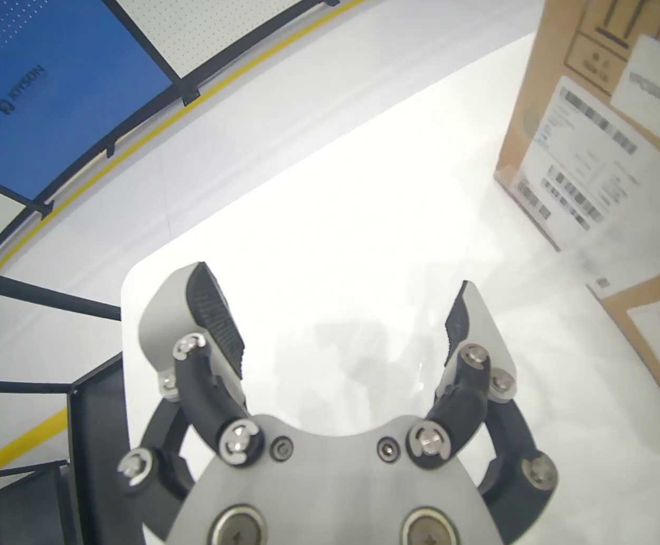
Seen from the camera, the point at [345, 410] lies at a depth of 0.185 m.
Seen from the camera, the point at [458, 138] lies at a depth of 0.230 m.
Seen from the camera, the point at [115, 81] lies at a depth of 1.539 m.
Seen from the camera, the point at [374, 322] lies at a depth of 0.200 m.
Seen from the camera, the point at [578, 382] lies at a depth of 0.146 m.
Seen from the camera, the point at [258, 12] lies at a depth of 1.566 m.
